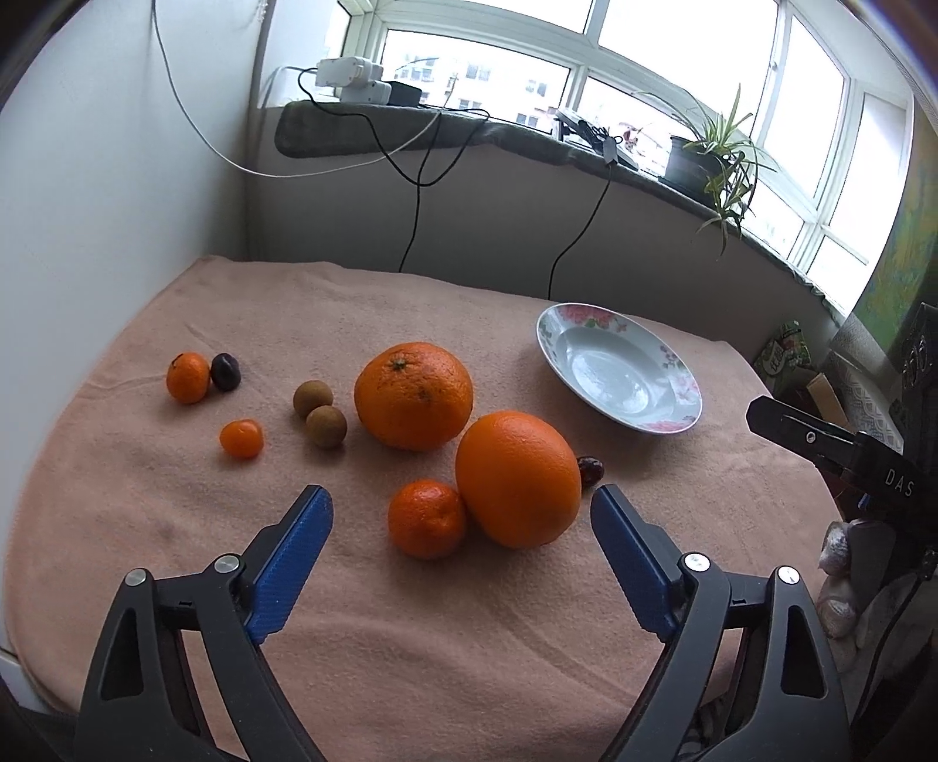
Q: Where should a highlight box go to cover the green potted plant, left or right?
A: right
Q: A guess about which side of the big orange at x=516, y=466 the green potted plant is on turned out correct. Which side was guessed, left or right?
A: right
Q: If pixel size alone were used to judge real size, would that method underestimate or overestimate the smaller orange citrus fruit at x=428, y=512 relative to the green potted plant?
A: overestimate
